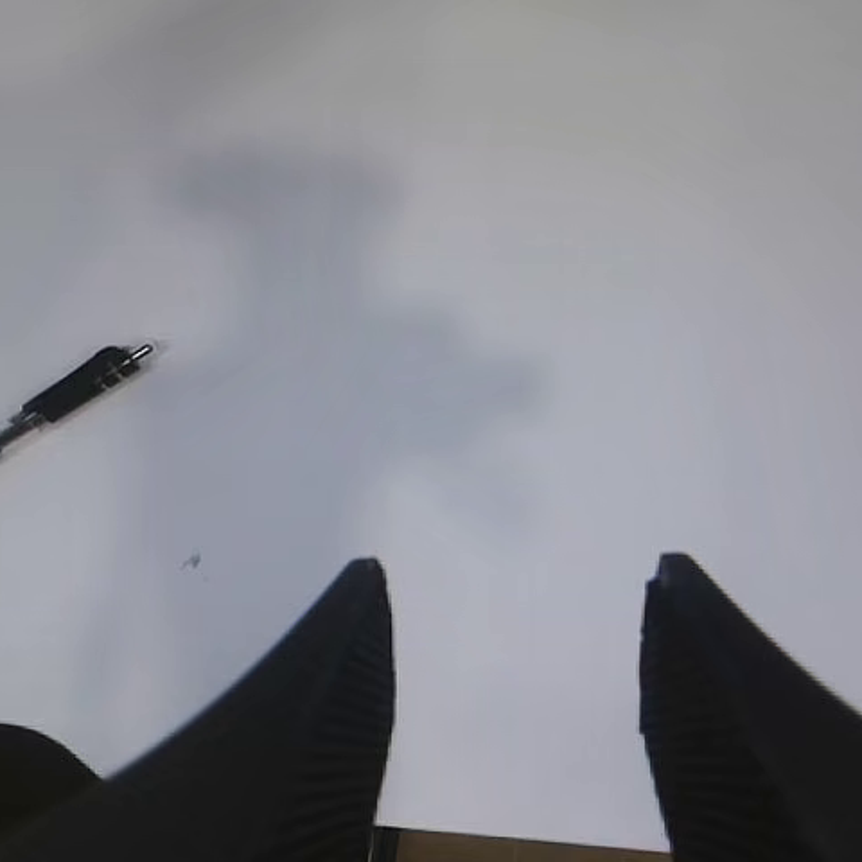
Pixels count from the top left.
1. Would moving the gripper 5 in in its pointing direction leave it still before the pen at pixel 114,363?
yes
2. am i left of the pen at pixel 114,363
no
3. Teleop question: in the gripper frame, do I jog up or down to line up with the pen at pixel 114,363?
down
